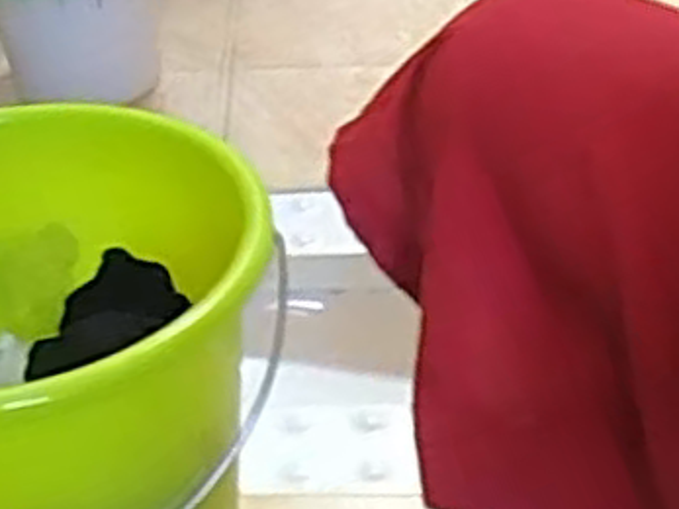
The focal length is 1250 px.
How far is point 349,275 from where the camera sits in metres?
1.237

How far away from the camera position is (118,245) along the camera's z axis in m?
0.888

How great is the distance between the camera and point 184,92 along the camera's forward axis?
1418 millimetres

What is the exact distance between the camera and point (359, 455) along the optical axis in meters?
0.980

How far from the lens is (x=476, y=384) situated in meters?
0.554

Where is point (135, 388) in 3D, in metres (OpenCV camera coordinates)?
(-0.102, 0.067, 0.619)

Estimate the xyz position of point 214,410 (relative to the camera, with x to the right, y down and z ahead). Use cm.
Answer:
(-6.7, 8.2, 65.7)

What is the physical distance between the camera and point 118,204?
86.7cm

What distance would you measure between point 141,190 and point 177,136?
0.160 feet

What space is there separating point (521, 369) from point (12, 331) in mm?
466

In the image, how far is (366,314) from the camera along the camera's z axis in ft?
4.108

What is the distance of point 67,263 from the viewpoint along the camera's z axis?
88.0 cm

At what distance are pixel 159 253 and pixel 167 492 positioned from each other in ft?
0.884

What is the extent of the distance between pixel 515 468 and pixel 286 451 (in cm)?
42.1

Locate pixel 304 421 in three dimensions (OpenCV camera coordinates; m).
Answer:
(-0.029, 0.135, 1.010)

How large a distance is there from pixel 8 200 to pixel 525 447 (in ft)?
1.388

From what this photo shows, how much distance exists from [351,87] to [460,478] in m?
0.970

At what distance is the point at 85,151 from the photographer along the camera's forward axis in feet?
2.728
